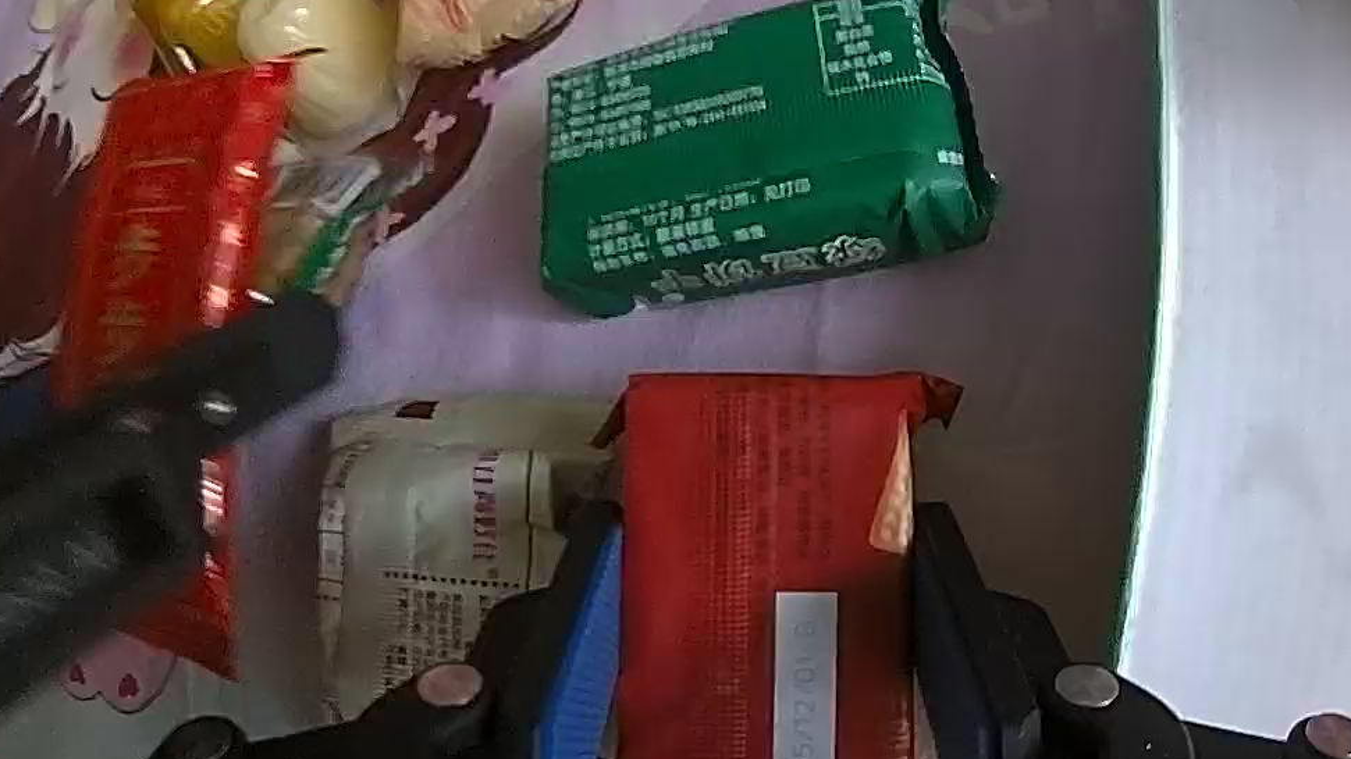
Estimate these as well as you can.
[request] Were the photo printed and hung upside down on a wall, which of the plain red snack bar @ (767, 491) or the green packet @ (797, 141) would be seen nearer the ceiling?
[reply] the plain red snack bar
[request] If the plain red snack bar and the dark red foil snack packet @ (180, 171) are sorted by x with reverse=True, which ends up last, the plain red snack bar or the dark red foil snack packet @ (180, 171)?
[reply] the dark red foil snack packet
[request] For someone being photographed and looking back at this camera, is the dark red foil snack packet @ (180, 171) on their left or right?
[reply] right
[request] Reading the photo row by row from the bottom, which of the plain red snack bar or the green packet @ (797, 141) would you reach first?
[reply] the plain red snack bar
